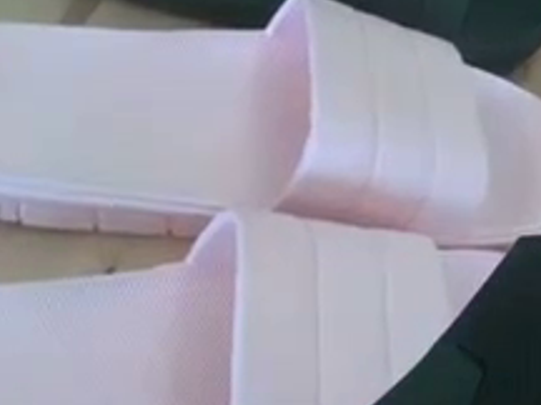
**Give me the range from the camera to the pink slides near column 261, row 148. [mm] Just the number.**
311

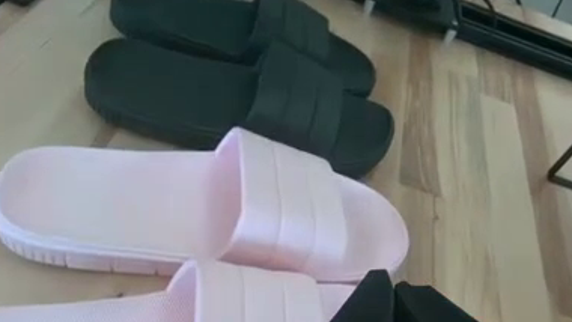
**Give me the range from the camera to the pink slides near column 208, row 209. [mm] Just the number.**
315

